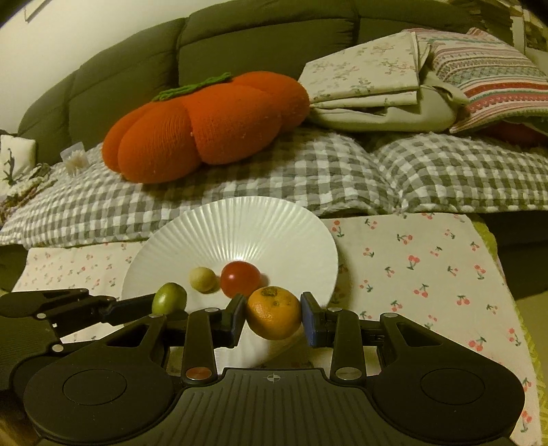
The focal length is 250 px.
What's the range from the camera to the point at (366, 134)?
Answer: Roughly 47.6 cm.
distance from the point at (459, 164) to the point at (296, 234)?
Answer: I'd say 27.1 cm.
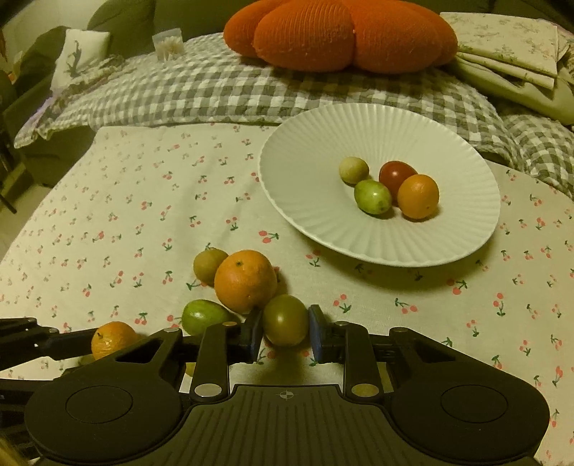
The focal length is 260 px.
What's the range from the camera to the point at (175, 221)?
Answer: Roughly 24.1 cm.
distance from the point at (377, 103) to the point at (175, 159)?
Answer: I'd say 26.0 cm.
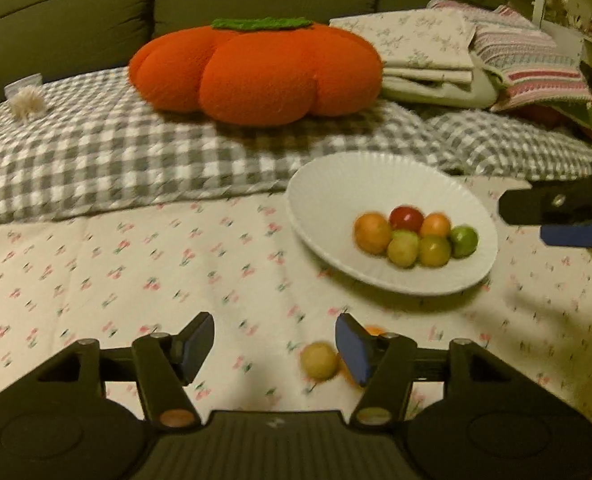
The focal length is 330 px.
What's the range from the camera to the point at (416, 77)?
Answer: Roughly 53.4 cm.
distance from the point at (288, 395) to the point at (557, 258)?
Answer: I'd say 36.6 cm.
